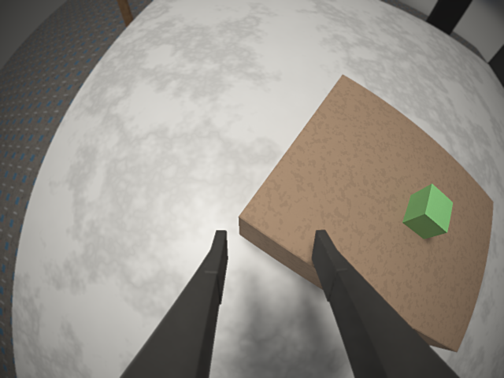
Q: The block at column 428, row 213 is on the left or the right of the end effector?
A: Right.
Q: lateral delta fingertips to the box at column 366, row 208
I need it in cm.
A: 6.6 centimeters to the right.
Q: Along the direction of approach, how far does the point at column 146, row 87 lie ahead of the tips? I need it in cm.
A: 19.0 centimeters.
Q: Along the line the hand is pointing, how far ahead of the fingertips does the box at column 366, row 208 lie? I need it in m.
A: 0.029 meters.
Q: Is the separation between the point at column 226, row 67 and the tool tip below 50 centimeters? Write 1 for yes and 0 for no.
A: 1
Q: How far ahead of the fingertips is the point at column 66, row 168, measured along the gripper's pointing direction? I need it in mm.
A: 114 millimeters.
